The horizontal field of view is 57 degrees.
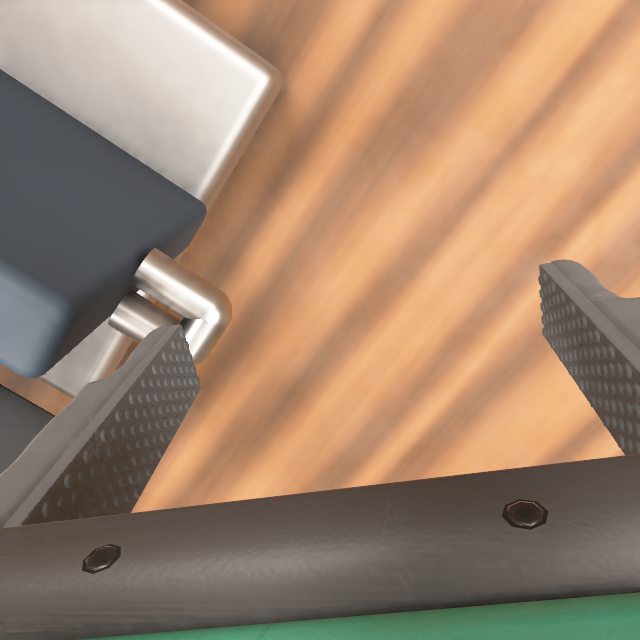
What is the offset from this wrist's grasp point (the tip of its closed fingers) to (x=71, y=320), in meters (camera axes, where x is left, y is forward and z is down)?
(0.082, -0.019, -0.003)

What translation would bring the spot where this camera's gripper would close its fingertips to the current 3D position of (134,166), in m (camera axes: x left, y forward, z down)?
(0.101, 0.097, -0.077)

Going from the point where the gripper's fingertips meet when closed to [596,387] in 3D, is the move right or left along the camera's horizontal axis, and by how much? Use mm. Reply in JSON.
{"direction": "right", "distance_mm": 50}

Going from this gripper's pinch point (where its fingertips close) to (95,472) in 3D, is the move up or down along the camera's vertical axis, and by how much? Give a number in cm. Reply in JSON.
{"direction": "down", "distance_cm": 3.0}

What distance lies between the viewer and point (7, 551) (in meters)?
0.08

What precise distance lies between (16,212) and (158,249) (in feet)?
0.18

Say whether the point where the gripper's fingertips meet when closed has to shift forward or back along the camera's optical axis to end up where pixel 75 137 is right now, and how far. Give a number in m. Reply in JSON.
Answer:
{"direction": "forward", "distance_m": 0.082}

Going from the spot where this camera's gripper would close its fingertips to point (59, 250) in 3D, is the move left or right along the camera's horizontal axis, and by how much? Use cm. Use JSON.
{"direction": "left", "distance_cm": 9.3}

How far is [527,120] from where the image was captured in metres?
0.32

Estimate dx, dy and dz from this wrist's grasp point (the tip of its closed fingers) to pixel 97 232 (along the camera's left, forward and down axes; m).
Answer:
(0.090, 0.022, -0.034)

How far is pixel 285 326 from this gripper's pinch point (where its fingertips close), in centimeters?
19.3

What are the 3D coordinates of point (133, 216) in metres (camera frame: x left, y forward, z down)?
(0.074, 0.235, -0.041)

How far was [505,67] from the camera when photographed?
310mm

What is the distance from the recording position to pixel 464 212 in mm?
340

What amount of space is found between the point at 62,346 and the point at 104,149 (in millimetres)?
140

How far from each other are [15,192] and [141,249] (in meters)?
0.04

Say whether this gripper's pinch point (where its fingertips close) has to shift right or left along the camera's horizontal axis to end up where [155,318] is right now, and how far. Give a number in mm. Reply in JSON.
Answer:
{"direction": "left", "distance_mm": 74}

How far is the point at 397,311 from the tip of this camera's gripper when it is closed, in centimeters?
18.4

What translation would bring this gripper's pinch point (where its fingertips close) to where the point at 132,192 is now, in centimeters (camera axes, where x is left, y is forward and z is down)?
(9.3, 7.0, -5.8)

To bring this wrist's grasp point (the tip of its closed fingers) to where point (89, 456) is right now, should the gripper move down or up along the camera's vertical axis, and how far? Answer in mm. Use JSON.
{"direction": "down", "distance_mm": 26}
